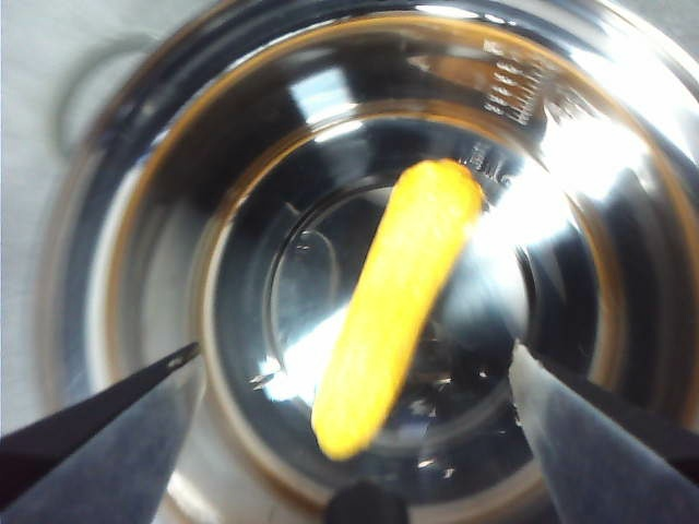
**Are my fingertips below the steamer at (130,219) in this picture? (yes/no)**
yes

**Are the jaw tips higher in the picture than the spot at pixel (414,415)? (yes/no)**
yes

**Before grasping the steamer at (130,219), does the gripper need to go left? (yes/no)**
yes

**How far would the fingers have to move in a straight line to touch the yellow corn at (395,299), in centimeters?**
7.1

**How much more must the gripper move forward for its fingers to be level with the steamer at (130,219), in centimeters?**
6.4

